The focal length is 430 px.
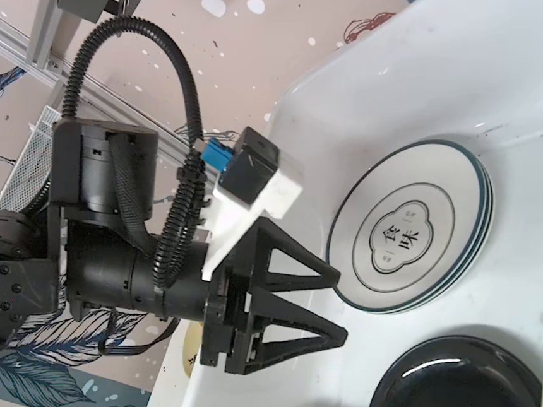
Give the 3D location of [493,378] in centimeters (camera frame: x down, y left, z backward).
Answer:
(12.2, -16.2, -31.2)

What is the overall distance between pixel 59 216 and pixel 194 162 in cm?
9.9

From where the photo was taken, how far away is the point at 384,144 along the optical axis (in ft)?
1.729

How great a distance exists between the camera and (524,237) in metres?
0.369

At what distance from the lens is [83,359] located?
75.9cm

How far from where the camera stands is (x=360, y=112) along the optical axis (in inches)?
19.57

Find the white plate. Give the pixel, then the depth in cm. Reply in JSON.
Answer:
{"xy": [410, 235], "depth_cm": 44.1}

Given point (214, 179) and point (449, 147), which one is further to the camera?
point (449, 147)

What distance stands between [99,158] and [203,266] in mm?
96

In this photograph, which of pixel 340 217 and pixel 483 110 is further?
pixel 340 217

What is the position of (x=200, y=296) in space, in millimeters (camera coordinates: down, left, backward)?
(63, 51, -294)

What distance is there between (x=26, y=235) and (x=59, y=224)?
3.2 cm

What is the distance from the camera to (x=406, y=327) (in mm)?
409

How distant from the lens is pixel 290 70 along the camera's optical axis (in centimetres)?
65.1

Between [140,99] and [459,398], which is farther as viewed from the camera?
[140,99]

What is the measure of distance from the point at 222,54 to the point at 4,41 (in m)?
0.402

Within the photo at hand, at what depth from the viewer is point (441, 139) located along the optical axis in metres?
0.453

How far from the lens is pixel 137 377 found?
812 millimetres
